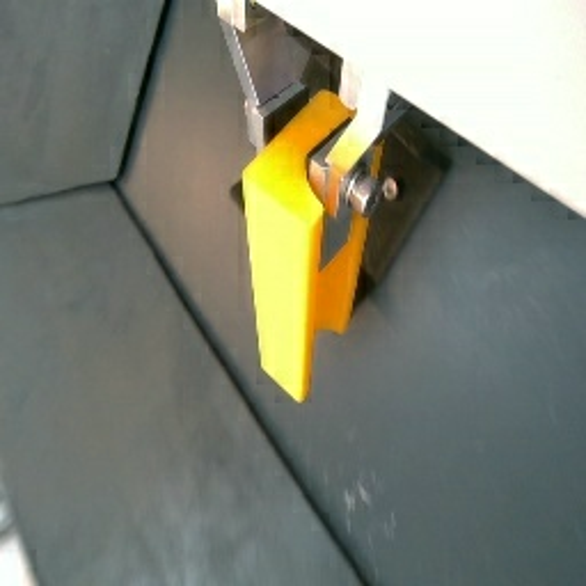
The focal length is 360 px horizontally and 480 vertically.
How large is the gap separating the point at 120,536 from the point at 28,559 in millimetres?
80

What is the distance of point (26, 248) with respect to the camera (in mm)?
402

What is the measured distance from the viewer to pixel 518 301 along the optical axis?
0.21m

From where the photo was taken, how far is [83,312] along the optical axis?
1.222ft

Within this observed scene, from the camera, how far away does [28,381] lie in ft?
1.15

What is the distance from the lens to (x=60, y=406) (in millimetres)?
341

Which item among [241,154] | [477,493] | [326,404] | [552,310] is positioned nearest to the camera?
[552,310]

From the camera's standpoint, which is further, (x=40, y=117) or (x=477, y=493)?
(x=40, y=117)

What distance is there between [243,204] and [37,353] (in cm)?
25.4

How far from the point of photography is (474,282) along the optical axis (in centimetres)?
22.6

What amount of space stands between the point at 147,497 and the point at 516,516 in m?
0.28

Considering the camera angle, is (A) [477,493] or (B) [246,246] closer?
(A) [477,493]

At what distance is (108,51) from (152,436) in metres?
0.29

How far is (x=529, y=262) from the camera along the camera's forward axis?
20.9 centimetres

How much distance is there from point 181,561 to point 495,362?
10.51 inches

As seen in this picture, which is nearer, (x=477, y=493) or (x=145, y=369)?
(x=477, y=493)

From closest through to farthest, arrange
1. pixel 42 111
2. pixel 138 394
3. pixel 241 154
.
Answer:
pixel 241 154, pixel 138 394, pixel 42 111

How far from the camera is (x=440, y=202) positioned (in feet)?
0.76

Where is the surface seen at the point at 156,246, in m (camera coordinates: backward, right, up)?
(-0.397, -0.144, 0.039)

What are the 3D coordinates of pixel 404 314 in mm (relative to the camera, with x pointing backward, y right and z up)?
(-253, 84, -12)

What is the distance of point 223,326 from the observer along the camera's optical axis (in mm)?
354

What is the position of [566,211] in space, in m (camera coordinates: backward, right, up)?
(-0.197, 0.156, 0.034)

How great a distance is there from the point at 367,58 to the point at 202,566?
0.31m
